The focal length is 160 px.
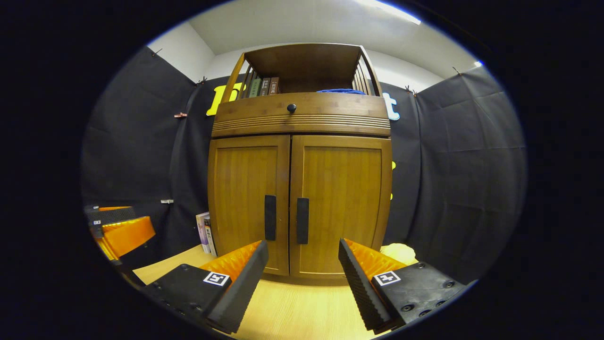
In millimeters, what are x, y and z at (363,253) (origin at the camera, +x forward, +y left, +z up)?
(108, -53, -79)

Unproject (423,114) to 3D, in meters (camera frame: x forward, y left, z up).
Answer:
(0.878, -1.008, 0.559)

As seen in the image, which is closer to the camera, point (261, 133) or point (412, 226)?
point (261, 133)

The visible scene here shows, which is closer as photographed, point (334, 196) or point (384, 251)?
point (334, 196)

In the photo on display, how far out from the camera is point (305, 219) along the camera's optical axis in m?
0.372

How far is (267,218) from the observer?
37.1 cm

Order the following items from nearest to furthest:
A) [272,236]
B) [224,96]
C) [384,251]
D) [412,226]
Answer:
[272,236] → [224,96] → [384,251] → [412,226]

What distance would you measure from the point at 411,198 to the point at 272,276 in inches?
43.60

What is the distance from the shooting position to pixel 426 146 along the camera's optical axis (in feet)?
2.869

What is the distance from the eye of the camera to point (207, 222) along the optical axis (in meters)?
0.547

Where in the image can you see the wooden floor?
(302, 307)

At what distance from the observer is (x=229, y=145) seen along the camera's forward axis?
414 mm

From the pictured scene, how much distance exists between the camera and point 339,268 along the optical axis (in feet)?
1.258

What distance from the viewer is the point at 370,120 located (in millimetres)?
377

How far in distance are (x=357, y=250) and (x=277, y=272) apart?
442 millimetres

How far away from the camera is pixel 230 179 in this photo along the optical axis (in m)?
0.416

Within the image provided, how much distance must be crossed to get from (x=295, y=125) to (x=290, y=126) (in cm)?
1.4

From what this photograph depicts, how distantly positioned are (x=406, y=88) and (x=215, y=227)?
178.5 cm

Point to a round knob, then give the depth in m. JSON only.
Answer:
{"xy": [291, 107], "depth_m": 0.387}
